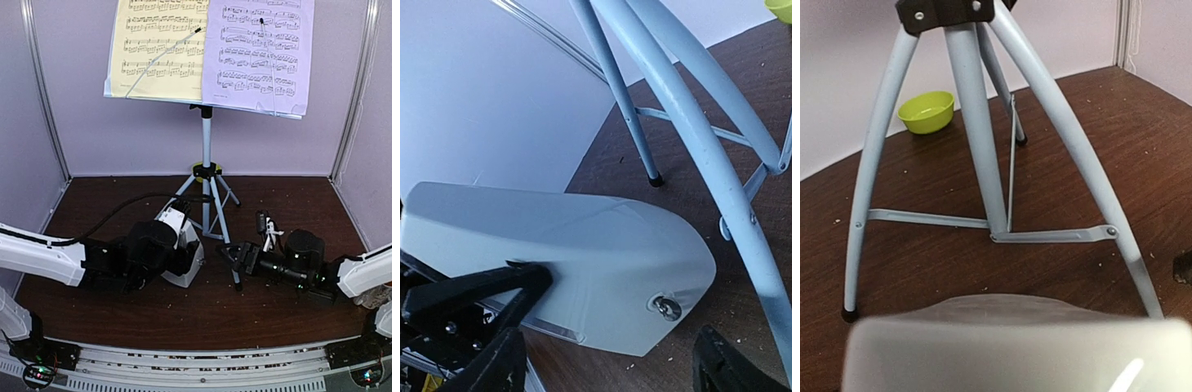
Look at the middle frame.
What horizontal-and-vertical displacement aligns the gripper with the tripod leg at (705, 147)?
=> 0.037m to the right and 0.063m up
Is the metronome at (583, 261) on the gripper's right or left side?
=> left
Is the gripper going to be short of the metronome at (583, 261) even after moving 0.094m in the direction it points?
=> nope
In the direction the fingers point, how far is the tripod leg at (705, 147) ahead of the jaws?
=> about 0.037m
